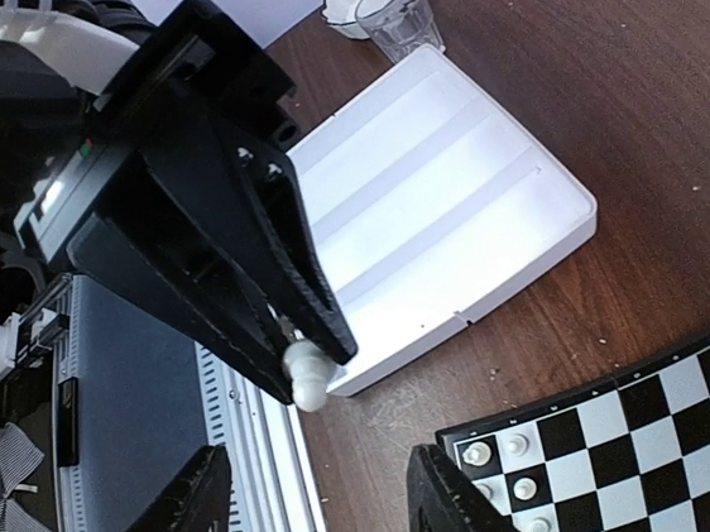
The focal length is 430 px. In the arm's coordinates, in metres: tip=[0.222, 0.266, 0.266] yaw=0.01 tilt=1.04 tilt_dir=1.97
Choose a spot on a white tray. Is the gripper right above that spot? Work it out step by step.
White tray: at (441, 210)
Where the gripper would land: (498, 448)
Offset right in the image ≈ -0.021 m
Offset up in the image ≈ 0.214 m
Image right, in the arm's axes = (cos(yaw), sin(yaw)) = (cos(0.01), sin(0.01)) = (1.000, 0.010)
Image up, in the arm's axes = (-sin(yaw), cos(yaw)) = (-0.010, 1.000)
Move = offset right × image right + offset up × image up = -0.021 × (1.000, 0.010) + 0.214 × (-0.010, 1.000) = (-0.023, 0.214) m
New position = tip + move = (0.222, 0.266) + (-0.023, 0.214) = (0.199, 0.480) m
Length of the move = √((-0.023)² + 0.214²) = 0.215 m
Lined up (within 0.02 m)? 0.215 ≥ 0.02, so no
